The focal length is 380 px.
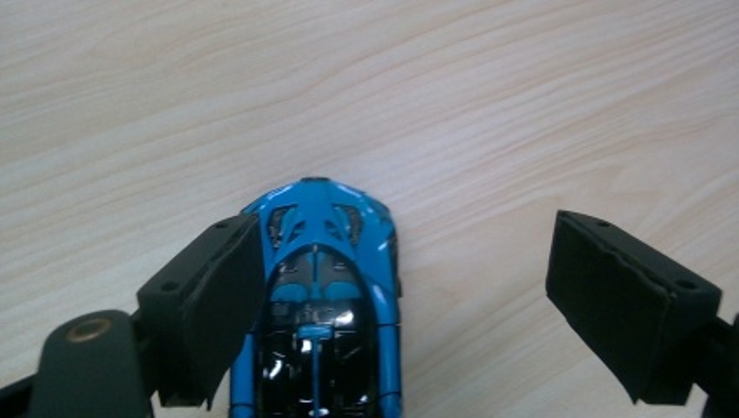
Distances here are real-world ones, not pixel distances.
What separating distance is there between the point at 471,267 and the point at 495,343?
0.036m

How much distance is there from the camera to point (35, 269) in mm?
157

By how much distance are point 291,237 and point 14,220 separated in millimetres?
121

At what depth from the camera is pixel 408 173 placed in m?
0.185

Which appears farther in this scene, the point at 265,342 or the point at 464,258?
the point at 464,258

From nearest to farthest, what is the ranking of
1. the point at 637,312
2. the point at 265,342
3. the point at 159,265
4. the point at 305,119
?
the point at 637,312 → the point at 265,342 → the point at 159,265 → the point at 305,119

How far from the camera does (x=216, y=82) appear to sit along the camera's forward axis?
18.5 cm

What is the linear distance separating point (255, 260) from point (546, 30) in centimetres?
21.3

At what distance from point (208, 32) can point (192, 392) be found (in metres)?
0.183

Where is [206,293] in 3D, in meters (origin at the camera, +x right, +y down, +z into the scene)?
(-0.029, 0.015, 0.068)

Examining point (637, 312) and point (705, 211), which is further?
point (705, 211)

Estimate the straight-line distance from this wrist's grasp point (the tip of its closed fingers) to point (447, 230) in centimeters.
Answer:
7.2

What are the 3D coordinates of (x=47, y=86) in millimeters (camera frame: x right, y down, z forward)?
(-151, -58, 176)

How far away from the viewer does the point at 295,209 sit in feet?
0.511

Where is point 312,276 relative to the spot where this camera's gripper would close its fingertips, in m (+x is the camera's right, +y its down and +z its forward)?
(-0.031, 0.018, 0.031)

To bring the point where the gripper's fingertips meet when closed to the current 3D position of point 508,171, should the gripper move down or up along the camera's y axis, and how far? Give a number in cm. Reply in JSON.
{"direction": "up", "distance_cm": 2.7}

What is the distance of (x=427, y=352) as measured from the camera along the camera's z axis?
0.166 metres

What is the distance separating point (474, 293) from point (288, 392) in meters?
0.091

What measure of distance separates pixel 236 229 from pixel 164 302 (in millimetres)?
25

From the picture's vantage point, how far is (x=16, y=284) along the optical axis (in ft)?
0.509

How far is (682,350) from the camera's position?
63 mm

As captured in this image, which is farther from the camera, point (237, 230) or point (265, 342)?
point (265, 342)

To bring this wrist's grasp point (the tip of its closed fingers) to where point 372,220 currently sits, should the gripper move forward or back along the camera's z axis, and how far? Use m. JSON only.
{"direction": "forward", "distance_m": 0.041}

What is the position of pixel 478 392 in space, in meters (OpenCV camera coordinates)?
(0.047, 0.080, 0.164)

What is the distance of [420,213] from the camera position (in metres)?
0.181

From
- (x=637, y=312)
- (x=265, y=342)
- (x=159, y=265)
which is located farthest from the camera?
(x=159, y=265)

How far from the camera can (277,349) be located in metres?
0.135
